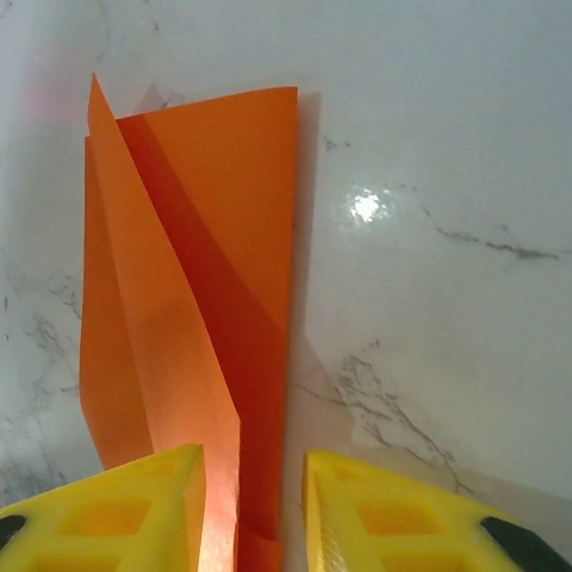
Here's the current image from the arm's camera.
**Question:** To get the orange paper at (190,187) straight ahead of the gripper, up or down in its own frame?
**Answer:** up

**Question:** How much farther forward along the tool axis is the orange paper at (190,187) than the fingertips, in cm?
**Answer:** 5.3 cm

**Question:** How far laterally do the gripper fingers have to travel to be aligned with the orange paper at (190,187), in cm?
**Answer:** left by 1.7 cm

